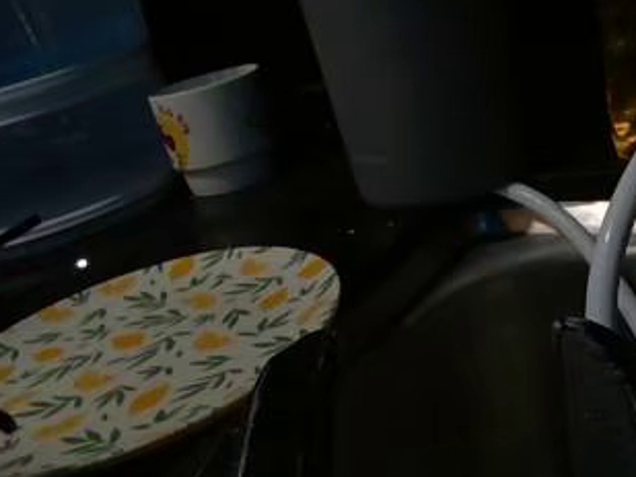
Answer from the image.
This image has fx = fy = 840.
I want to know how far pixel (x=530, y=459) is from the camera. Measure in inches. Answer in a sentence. In camera coordinates, pixel (x=530, y=459) has a depth of 17.5 in.
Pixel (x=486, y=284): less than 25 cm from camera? No
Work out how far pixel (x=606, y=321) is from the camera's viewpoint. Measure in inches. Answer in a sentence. The camera sees pixel (x=606, y=321) at a depth of 11.5 in.
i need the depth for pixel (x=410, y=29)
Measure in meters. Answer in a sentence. From the lens, pixel (x=410, y=29) is about 0.423 m away.
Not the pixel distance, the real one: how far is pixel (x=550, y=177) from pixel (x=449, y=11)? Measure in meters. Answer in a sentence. Taking depth into account, pixel (x=550, y=177) and pixel (x=449, y=11) are 0.105 m apart.
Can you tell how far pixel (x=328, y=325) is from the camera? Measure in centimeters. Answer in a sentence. From the lens, pixel (x=328, y=325) is about 34.8 cm away.
